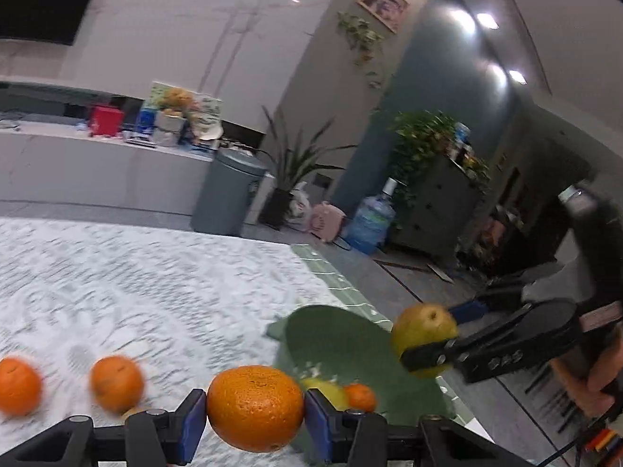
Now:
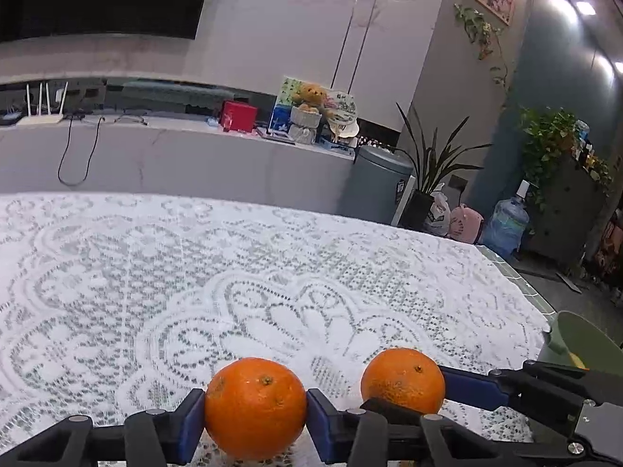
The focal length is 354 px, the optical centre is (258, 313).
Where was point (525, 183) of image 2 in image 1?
[392, 181]
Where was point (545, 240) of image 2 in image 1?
[414, 234]
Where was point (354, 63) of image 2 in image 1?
[225, 68]
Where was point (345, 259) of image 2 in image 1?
[133, 267]
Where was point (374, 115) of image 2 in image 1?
[239, 118]
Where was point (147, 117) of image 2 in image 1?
[22, 122]
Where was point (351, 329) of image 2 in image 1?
[114, 325]
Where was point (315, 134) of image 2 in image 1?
[177, 137]
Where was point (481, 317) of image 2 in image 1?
[258, 311]
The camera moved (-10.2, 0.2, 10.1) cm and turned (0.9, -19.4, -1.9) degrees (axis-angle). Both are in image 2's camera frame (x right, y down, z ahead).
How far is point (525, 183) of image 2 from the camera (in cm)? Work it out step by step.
In image 1: (392, 181)
Lens distortion: too large to triangulate
Estimated depth: about 176.0 cm
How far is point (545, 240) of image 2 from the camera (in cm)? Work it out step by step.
In image 1: (414, 234)
Lens distortion: too large to triangulate
Estimated depth: about 211.9 cm
